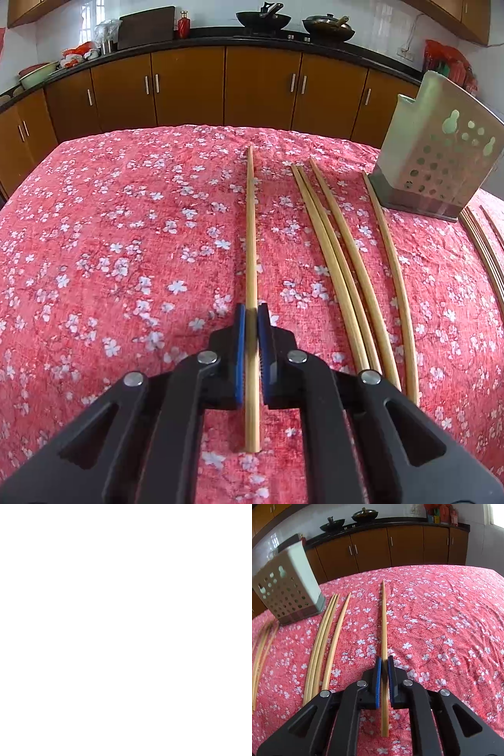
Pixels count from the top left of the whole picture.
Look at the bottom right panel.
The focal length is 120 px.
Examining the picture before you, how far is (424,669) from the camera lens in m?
0.118

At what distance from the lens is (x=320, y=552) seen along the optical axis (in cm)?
94.9

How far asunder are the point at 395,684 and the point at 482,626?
0.549 ft

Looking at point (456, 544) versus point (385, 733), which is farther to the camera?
point (456, 544)

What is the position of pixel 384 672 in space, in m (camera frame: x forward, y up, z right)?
(0.113, -0.042, 0.006)

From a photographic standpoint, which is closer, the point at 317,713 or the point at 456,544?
the point at 317,713

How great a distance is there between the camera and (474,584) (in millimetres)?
213

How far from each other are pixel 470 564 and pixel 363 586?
5.927 feet

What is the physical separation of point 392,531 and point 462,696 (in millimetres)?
1357

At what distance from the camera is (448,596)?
19.0 cm

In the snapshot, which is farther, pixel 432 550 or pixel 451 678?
pixel 432 550

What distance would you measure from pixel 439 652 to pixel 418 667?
0.032 meters

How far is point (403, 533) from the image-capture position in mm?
938

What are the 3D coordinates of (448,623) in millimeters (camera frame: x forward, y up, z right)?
(150, 10, 101)

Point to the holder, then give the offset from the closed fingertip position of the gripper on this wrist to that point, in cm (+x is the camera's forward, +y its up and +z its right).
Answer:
(287, 595), offset (3.8, 10.0, -17.5)

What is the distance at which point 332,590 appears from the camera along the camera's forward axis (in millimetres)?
267

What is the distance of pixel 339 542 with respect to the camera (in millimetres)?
916

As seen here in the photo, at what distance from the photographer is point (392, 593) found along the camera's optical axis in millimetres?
216
